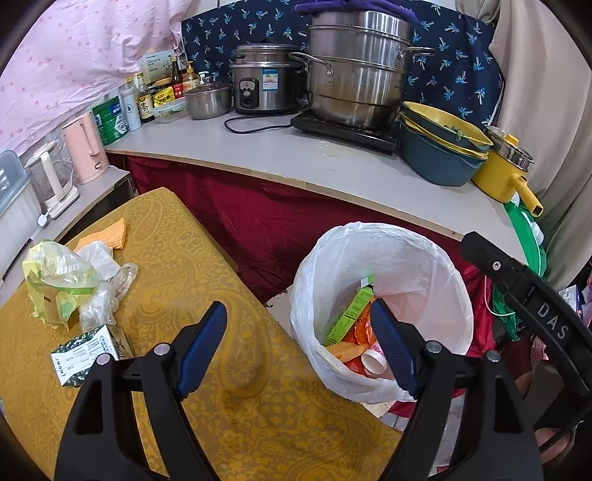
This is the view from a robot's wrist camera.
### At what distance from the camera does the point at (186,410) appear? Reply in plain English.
Looking through the camera, the point at (186,410) is about 16.6 cm away.

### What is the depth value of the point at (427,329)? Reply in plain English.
The photo places the point at (427,329) at a depth of 31.4 cm.

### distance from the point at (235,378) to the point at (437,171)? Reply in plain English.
The actual distance between the point at (235,378) and the point at (437,171) is close to 51.0 cm.

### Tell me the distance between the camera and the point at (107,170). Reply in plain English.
The depth of the point at (107,170) is 58.2 cm.

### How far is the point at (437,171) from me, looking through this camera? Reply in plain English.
The photo places the point at (437,171) at a depth of 40.5 cm.

